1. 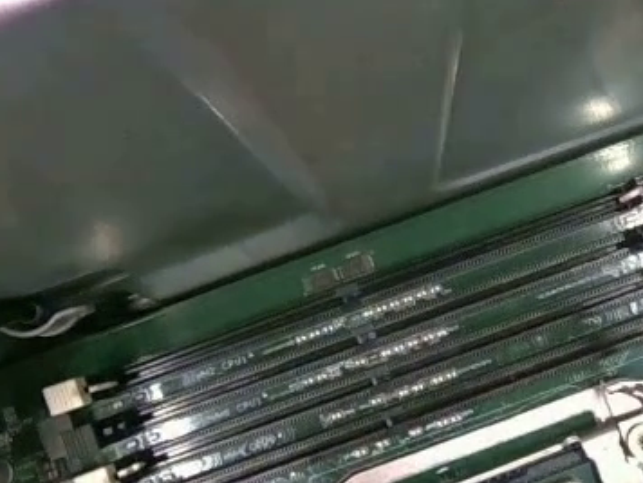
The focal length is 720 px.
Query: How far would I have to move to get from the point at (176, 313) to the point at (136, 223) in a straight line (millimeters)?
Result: approx. 61 millimeters
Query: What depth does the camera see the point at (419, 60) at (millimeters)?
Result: approx. 83 millimeters
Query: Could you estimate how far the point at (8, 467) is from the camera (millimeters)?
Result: approx. 178 millimeters
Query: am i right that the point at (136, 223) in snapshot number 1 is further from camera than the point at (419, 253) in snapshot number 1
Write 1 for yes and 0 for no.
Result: 0
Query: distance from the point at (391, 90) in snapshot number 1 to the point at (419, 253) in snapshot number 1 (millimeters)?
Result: approx. 84 millimeters
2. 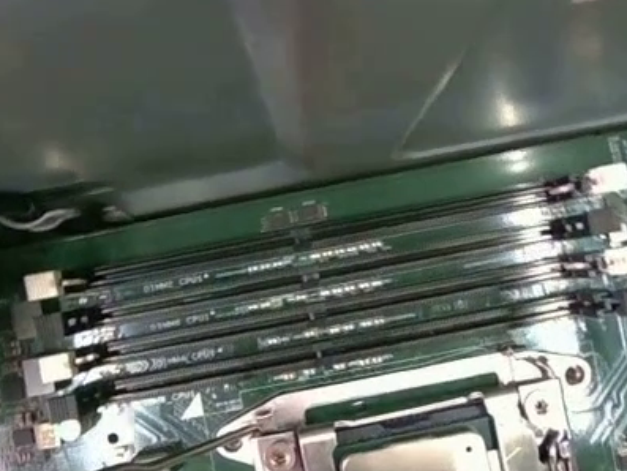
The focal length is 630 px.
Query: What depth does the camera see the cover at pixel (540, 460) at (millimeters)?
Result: approx. 161 millimeters
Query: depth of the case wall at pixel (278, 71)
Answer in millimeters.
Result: approx. 84 millimeters
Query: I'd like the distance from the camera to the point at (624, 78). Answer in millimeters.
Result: approx. 121 millimeters
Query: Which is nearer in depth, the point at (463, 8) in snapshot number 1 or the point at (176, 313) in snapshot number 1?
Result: the point at (463, 8) in snapshot number 1
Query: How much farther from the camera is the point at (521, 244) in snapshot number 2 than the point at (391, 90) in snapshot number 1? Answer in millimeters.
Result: 77 millimeters
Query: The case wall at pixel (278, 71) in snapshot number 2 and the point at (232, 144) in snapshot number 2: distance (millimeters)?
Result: approx. 45 millimeters
